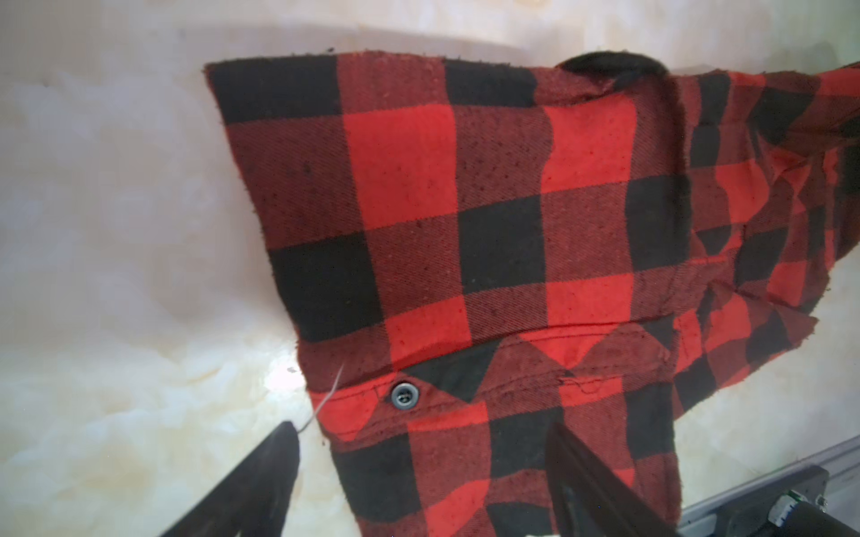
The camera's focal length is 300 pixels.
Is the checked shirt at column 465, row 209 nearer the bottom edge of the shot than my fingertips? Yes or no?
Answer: no
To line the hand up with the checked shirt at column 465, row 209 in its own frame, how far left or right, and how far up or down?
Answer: 20 mm to the right; 52 mm up
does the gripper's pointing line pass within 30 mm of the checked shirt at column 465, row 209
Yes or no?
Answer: no
